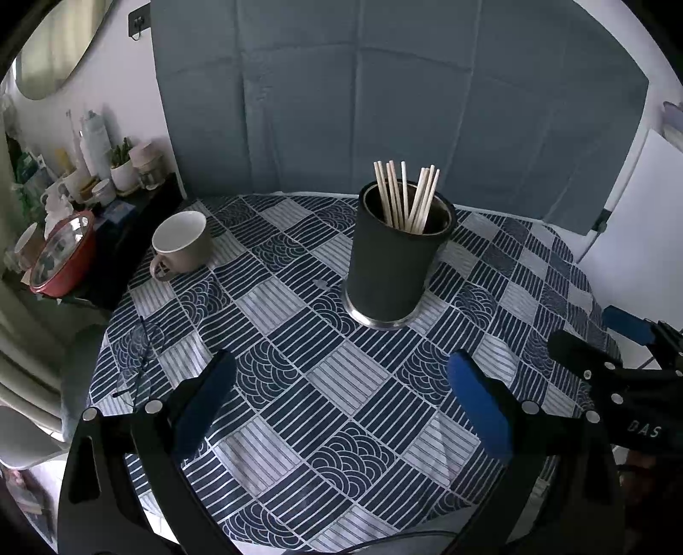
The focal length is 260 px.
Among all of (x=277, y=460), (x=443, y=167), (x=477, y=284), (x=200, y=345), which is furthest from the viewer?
(x=443, y=167)

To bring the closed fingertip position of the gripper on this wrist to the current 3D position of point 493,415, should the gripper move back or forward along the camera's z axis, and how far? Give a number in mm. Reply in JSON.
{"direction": "back", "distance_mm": 62}

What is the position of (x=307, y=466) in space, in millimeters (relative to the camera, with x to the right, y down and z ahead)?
(-35, 206, 232)

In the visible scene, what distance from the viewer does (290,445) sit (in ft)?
0.808

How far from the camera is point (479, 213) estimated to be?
1.809 ft

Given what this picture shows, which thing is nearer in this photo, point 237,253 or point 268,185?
point 237,253

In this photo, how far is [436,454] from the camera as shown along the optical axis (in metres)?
0.242

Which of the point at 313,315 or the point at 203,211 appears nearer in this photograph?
the point at 313,315

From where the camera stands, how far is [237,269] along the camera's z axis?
15.81 inches

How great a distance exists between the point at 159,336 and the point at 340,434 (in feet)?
0.935

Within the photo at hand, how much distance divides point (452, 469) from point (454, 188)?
52.5 centimetres

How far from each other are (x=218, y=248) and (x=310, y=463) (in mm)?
369

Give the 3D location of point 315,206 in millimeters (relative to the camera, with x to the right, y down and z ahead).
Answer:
(-49, -144, 517)

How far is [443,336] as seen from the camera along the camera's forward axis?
1.144 feet

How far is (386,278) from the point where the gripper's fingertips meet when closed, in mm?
165

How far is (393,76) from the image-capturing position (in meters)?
0.342

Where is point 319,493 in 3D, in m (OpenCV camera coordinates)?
(-0.022, 0.232, 0.212)

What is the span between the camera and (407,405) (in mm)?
284

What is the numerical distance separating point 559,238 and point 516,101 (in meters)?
0.406

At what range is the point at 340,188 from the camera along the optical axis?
0.534 metres

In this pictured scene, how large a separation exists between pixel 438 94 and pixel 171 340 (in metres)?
0.590

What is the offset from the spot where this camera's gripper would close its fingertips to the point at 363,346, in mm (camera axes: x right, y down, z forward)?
(30, 55, 203)

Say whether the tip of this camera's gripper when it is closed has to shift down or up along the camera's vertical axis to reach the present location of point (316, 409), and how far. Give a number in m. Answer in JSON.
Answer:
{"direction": "down", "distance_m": 0.117}

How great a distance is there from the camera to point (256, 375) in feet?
0.978

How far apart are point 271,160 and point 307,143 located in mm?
83

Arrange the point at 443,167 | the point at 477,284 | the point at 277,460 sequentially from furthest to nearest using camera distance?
1. the point at 443,167
2. the point at 477,284
3. the point at 277,460

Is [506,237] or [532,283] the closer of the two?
[532,283]
